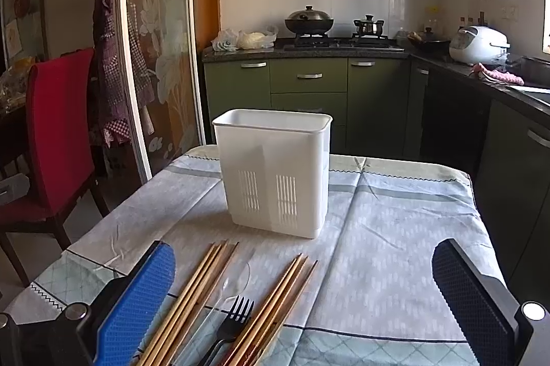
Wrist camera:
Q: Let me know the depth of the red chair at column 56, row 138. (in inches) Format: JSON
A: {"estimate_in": 36.5}
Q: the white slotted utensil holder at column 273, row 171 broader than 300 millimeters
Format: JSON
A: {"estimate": false}
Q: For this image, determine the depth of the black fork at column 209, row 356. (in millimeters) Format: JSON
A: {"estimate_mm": 255}
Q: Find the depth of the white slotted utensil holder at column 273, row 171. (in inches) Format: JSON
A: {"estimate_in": 15.3}
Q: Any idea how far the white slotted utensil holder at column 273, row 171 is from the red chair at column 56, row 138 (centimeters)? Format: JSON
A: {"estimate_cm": 103.6}
